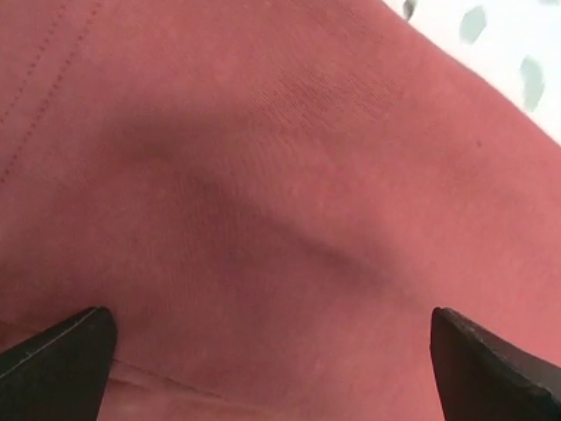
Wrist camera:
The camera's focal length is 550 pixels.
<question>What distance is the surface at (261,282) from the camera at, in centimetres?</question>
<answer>Around 16.1 centimetres.</answer>
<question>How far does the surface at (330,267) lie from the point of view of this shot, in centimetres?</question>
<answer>Close to 16.7 centimetres.</answer>
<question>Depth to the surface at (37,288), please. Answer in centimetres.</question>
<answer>Looks like 13.9 centimetres.</answer>
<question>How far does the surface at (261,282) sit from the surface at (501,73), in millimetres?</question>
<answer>Close to 105 millimetres.</answer>
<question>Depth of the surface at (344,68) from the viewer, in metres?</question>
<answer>It's about 0.155 metres away.</answer>
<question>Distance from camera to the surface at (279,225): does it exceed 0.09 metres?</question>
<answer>Yes</answer>
